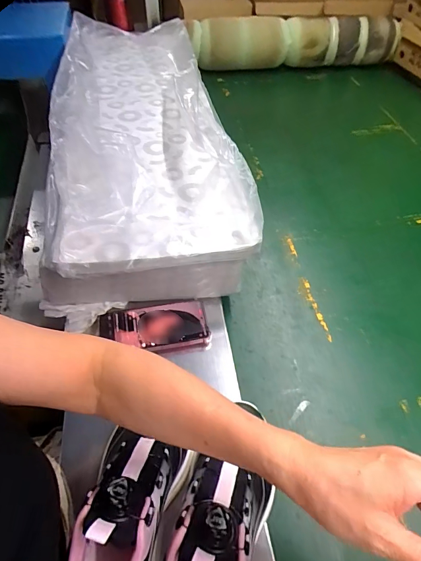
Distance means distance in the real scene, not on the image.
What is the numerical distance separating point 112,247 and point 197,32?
44.27 inches

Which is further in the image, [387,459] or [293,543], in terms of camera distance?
[293,543]

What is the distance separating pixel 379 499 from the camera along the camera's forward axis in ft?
0.775

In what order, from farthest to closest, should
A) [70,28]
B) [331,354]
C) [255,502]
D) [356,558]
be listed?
1. [70,28]
2. [331,354]
3. [356,558]
4. [255,502]

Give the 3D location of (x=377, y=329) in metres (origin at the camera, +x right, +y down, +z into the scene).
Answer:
(0.282, 0.083, 0.636)

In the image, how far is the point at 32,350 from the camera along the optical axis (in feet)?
1.005

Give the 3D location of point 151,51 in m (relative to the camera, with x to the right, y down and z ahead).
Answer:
(-0.164, -0.637, 1.050)

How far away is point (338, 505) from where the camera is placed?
0.241m

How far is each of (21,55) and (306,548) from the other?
1.344m

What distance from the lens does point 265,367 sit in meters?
0.573

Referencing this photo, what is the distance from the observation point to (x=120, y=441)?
1.345ft

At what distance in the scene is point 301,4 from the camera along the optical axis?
1411 millimetres

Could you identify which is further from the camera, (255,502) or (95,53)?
(95,53)

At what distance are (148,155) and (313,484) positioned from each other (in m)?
0.603

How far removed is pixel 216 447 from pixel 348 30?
5.104 feet

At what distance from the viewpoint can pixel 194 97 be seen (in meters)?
0.767

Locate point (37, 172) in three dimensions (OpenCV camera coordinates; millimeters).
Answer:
(-489, -306, 1067)

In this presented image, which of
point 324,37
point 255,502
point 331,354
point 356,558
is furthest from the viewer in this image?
point 324,37

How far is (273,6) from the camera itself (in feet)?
4.519

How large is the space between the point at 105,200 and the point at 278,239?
0.364 metres

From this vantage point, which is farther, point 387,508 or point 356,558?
point 356,558

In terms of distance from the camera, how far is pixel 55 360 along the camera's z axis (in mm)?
313

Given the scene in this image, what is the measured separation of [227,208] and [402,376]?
37.0 cm
